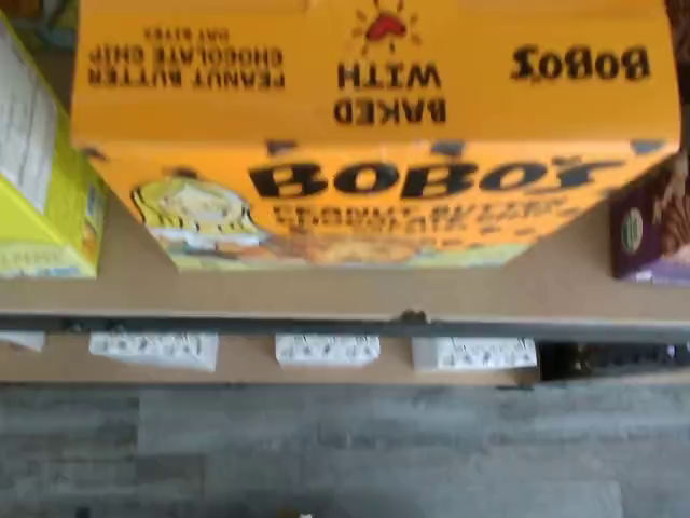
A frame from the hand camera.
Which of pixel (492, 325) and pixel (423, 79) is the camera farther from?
Pixel (492, 325).

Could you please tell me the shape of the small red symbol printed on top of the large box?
A heart

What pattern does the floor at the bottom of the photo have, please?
Wood-grain planks

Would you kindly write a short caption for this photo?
An orange Bobo's box sits on a shelf above a grey plank floor.

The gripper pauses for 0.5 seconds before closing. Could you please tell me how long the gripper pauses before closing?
0.5 seconds

